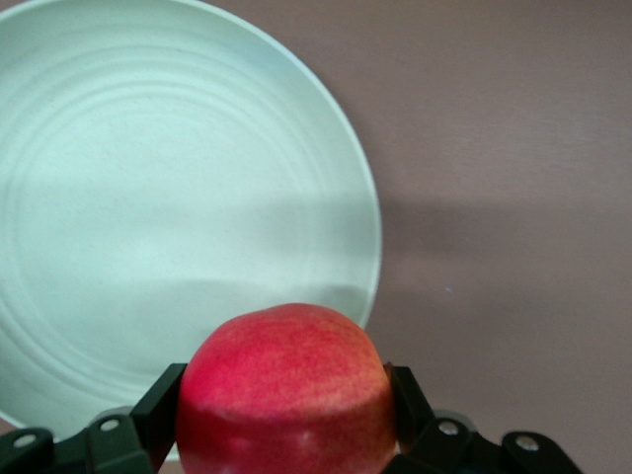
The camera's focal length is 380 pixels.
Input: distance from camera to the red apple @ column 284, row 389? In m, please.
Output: 0.114
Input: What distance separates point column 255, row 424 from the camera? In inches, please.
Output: 4.4
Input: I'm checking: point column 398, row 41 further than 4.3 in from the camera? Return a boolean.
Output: true
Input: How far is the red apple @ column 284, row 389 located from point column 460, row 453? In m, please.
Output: 0.051
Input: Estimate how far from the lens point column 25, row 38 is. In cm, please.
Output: 16.6
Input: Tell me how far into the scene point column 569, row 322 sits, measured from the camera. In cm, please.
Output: 23.3
